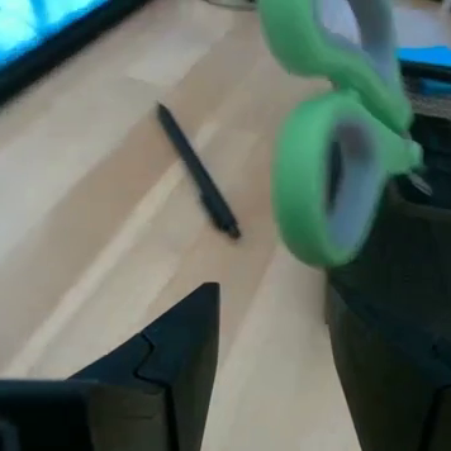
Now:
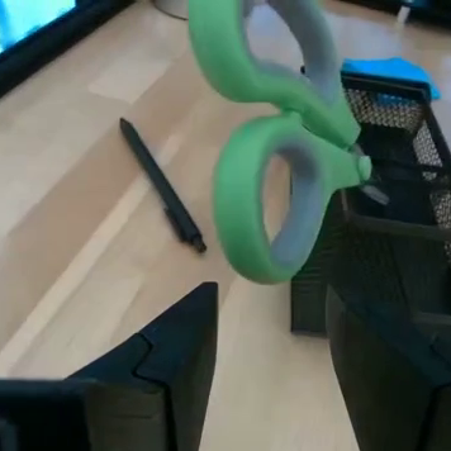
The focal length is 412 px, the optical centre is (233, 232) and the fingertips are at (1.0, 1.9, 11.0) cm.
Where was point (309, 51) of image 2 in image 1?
[367, 28]
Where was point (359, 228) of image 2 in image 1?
[408, 217]
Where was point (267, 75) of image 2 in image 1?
[331, 49]
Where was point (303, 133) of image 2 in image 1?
[361, 112]
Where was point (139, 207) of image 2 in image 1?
[175, 193]
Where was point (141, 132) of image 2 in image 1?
[177, 118]
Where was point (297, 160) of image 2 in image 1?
[353, 140]
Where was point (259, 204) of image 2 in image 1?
[319, 182]
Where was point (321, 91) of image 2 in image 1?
[379, 69]
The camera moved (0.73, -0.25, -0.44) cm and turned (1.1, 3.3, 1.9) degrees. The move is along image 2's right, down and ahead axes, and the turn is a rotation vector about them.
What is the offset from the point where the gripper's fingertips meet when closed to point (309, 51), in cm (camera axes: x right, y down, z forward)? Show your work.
Same point in image 1: (367, 28)
Lens distortion: small
Corrected for the turn = (367, 28) rotated by (-1.1, -3.3, -1.9) degrees = (334, 37)
Disparity in x = 334 - 309 = 25 px
Pixels from centre = 334 - 233 = 101 px
Depth = (focal length * move right - pixels from centre * move ahead) / disparity = (412 * 0.73 - 101 * (-0.44)) / 25 = (300.76 - (-44.44)) / 25 = 345.2 / 25 = 13.8 cm
Right of the camera = (x - centre x) * depth / focal length = (309 - 233) * 13.8 / 412 = 2.5 cm
Down from the camera = (y - centre y) * depth / focal length = (51 - 232) * 13.8 / 412 = -6.1 cm
Offset = (right, down, depth) - fingertips = (2.5, -6.1, 13.8) - (1.0, 1.9, 11.0) = (1.5, -8.0, 2.8) cm
Between the fingers? no
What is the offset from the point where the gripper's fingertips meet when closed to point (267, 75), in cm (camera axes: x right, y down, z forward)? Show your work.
Same point in image 1: (331, 49)
Lens distortion: small
Corrected for the turn = (331, 49) rotated by (-1.1, -3.3, -1.9) degrees = (300, 58)
Disparity in x = 300 - 267 = 33 px
Pixels from centre = 300 - 233 = 67 px
Depth = (focal length * move right - pixels from centre * move ahead) / disparity = (412 * 0.73 - 67 * (-0.44)) / 33 = (300.76 - (-29.48)) / 33 = 330.24 / 33 = 10.0 cm
Right of the camera = (x - centre x) * depth / focal length = (267 - 233) * 10.0 / 412 = 0.8 cm
Down from the camera = (y - centre y) * depth / focal length = (75 - 232) * 10.0 / 412 = -3.8 cm
Offset = (right, down, depth) - fingertips = (0.8, -3.8, 10.0) - (1.0, 1.9, 11.0) = (-0.2, -5.7, -1.0) cm
Between the fingers? no
